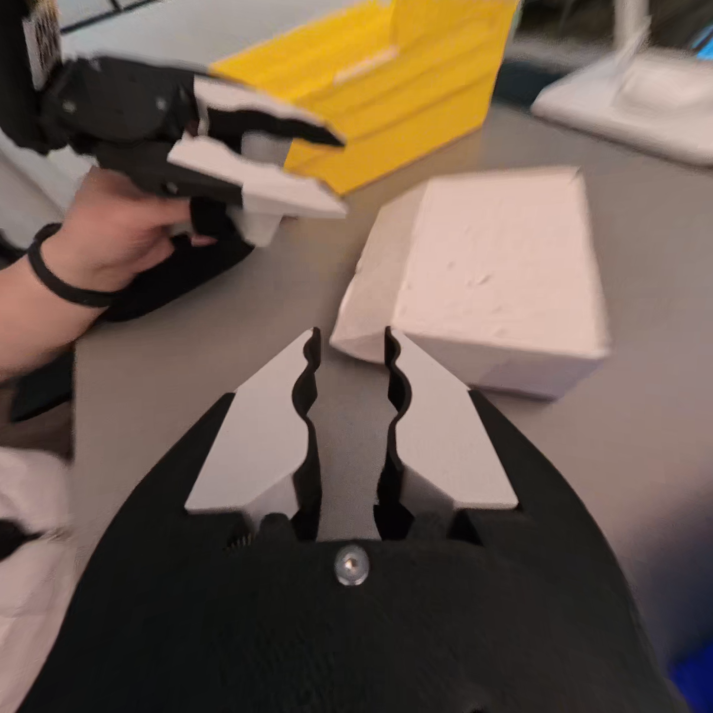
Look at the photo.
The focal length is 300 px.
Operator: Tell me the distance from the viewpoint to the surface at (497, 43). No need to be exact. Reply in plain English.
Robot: The distance between the lens and the surface at (497, 43) is 0.31 metres.
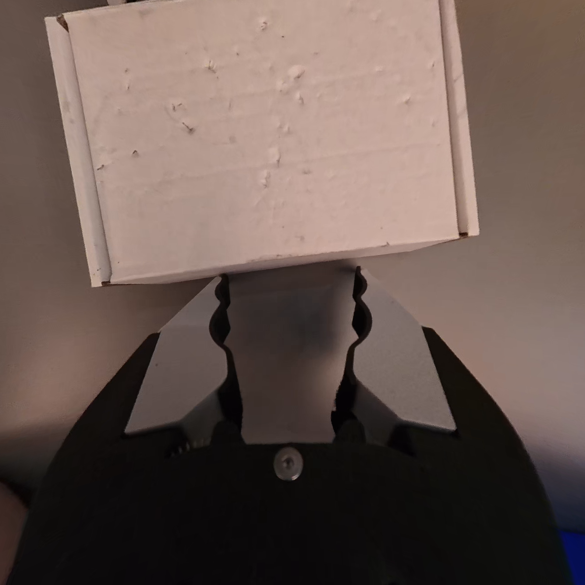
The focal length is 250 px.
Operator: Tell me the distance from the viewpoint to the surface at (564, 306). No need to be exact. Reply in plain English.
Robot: The distance between the lens and the surface at (564, 306) is 0.16 metres.
